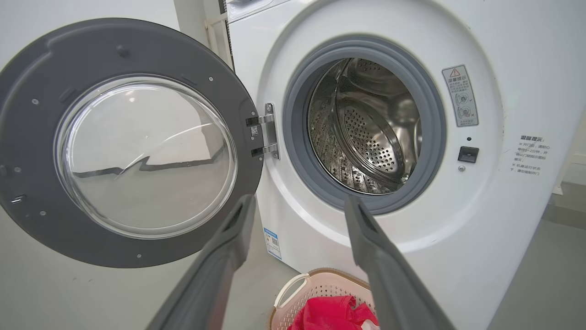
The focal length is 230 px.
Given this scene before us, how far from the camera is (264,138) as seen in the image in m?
0.580

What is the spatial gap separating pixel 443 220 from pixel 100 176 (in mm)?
612

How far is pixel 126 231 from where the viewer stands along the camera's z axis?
44.7cm

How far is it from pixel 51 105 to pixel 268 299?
2.213 ft

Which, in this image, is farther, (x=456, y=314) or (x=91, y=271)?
(x=91, y=271)

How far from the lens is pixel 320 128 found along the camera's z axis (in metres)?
0.808

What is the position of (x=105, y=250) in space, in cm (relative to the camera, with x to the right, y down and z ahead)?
(-36.7, 13.1, 43.4)

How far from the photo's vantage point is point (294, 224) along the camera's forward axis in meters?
0.657

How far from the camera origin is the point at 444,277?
404mm

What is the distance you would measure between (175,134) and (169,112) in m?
0.043

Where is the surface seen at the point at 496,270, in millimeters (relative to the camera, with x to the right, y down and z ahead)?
(324, 137, 340)

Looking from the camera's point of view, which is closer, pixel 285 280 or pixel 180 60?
pixel 180 60

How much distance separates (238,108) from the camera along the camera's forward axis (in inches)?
20.14

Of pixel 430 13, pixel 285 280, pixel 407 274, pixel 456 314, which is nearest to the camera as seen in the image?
pixel 407 274

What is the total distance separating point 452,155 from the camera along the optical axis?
0.343 m

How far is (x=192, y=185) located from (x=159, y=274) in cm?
55.0

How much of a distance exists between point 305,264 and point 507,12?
26.39 inches

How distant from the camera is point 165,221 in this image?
1.589 feet

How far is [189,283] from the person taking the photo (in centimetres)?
6.7

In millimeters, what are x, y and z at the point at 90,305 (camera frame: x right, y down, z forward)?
(-678, 411, 728)

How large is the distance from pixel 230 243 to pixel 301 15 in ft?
1.550

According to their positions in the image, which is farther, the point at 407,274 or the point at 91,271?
the point at 91,271

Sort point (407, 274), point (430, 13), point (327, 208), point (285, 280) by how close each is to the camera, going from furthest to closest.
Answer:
point (285, 280) > point (327, 208) > point (430, 13) > point (407, 274)
